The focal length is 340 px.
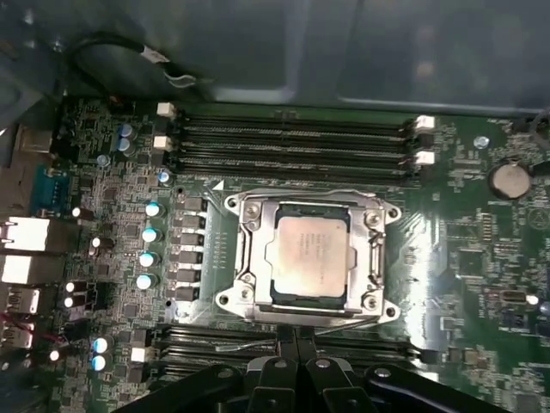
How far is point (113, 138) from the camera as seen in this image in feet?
0.692

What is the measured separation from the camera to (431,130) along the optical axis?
190 millimetres

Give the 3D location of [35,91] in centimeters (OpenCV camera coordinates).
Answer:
(-11.3, -5.6, 16.0)

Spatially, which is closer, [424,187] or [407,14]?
[407,14]

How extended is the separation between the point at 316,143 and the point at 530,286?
146 mm

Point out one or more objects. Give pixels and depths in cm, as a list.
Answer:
- cpu cover (304, 203): 19.6 cm

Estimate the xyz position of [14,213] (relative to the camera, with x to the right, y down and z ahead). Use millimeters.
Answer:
(-140, 2, 182)

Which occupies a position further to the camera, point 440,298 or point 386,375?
point 440,298

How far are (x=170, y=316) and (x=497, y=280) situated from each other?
0.187m

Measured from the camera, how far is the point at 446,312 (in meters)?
0.190

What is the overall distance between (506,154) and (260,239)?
0.155 meters

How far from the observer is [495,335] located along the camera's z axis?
0.616ft

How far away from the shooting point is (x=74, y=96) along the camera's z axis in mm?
217

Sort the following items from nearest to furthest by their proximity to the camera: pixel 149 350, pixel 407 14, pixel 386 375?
1. pixel 386 375
2. pixel 407 14
3. pixel 149 350

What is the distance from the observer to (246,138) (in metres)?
0.206

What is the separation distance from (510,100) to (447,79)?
4.6 cm

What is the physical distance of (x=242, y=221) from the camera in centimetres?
19.6

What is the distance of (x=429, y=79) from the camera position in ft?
0.578
